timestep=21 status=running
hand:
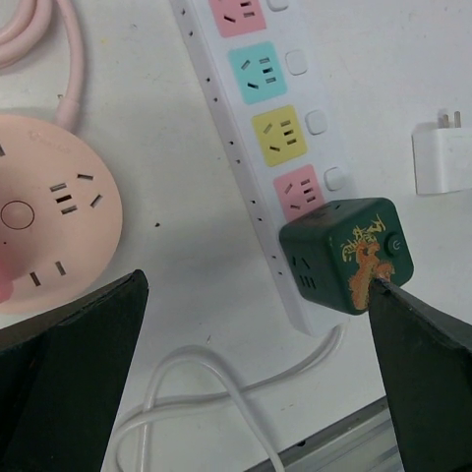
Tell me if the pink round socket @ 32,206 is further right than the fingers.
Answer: no
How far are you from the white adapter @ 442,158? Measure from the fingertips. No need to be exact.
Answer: 25 cm
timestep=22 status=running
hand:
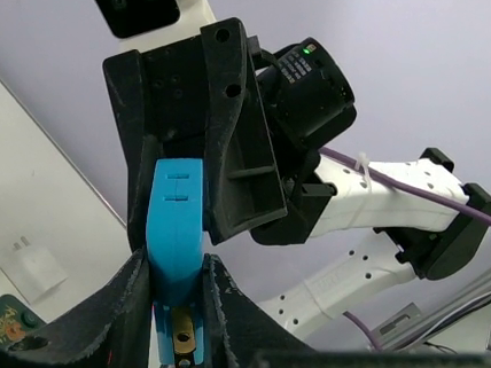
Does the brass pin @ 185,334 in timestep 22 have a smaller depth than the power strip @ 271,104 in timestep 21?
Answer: yes
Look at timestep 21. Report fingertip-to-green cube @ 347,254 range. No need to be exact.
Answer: 8 cm
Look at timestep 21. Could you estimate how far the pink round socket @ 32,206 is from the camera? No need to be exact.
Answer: 19 cm
